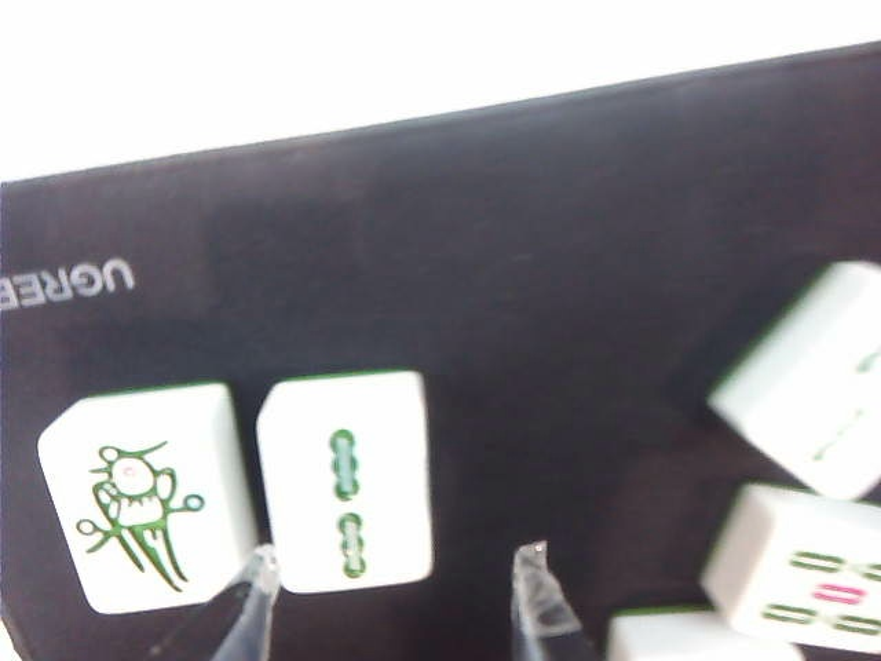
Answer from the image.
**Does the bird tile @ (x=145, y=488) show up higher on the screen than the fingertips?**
Yes.

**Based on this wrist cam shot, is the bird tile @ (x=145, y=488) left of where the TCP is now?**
Yes.

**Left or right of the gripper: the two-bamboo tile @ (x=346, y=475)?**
Left.

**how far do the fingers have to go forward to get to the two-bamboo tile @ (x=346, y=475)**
Roughly 3.4 cm.

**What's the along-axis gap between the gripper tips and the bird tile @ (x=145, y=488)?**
Roughly 3.0 cm.

